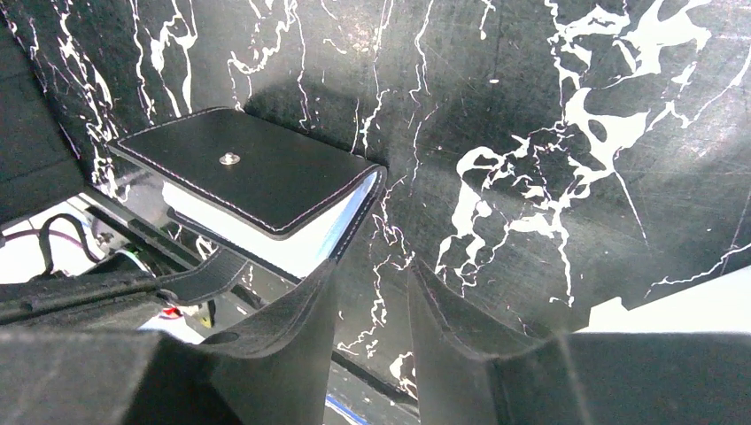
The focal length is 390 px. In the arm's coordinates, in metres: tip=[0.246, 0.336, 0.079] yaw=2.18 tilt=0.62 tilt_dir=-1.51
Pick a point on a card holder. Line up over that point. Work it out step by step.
Card holder: at (277, 190)
Where the gripper would land: (435, 197)
Offset right in the picture ≈ -0.047 m
Offset up in the picture ≈ 0.020 m
Picture right, in the arm's axes = (cos(yaw), sin(yaw)) = (cos(2.18), sin(2.18)) = (-0.572, 0.820)
Picture up, in the arm's axes = (-sin(yaw), cos(yaw)) = (-0.820, -0.572)
Move = offset right × picture right + offset up × picture up = -0.047 × (-0.572, 0.820) + 0.020 × (-0.820, -0.572) = (0.010, -0.050) m
Goal = tip + move = (0.246, 0.336) + (0.010, -0.050) = (0.256, 0.286) m
Distance to move = √(0.010² + (-0.050)²) = 0.051 m
Already lined up (within 0.02 m)? 0.051 ≥ 0.02, so no
